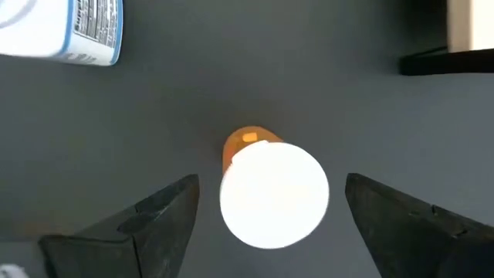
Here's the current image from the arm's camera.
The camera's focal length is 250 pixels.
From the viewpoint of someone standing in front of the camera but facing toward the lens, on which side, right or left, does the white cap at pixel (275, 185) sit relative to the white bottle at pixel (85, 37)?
left
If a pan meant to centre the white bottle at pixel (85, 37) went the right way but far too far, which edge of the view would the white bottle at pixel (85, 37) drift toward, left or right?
right
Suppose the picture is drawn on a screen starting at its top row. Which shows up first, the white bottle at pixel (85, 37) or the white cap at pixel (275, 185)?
the white bottle
